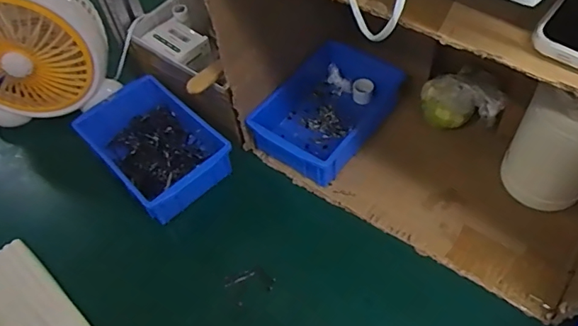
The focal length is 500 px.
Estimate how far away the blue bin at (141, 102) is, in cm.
71.6
